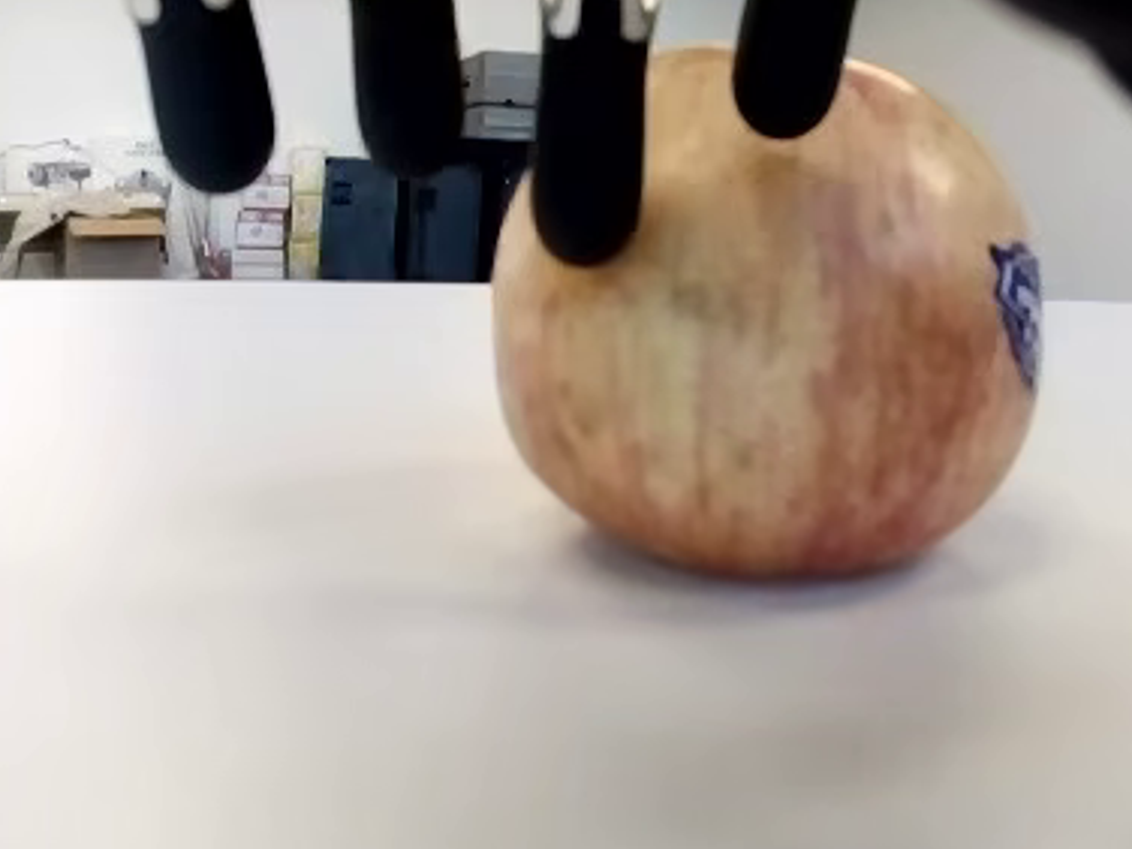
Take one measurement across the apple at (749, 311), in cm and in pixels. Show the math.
True size ≈ 7.1 cm
Endpoints: (492, 311), (1037, 311)
Size in the image = 1037 − 492 = 545 px
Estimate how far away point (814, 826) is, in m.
0.10
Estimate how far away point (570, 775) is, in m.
0.11
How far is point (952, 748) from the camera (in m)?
0.12
